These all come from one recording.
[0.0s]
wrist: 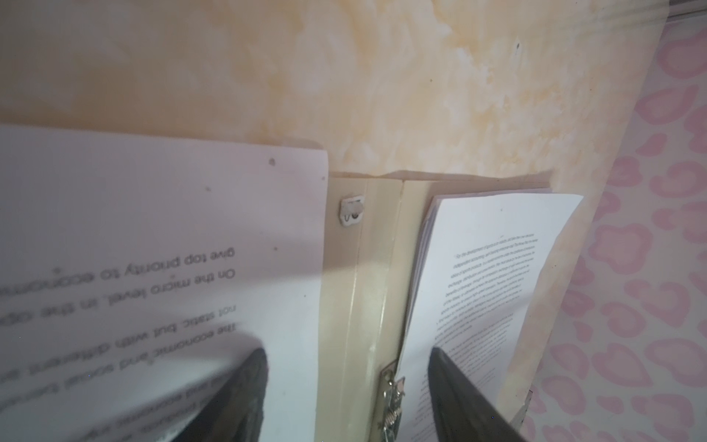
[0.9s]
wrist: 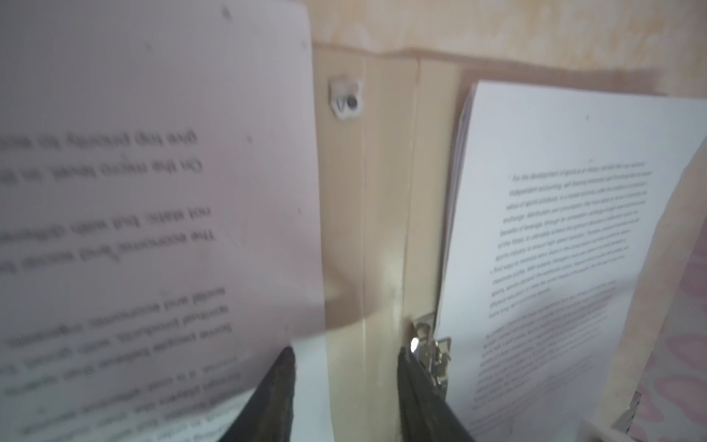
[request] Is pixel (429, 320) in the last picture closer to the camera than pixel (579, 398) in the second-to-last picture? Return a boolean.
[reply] True
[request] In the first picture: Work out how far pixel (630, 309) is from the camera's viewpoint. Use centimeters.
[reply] 45.9
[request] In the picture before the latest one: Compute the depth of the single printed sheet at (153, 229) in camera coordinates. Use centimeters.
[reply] 6.0
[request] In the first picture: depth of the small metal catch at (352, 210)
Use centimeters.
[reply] 9.3
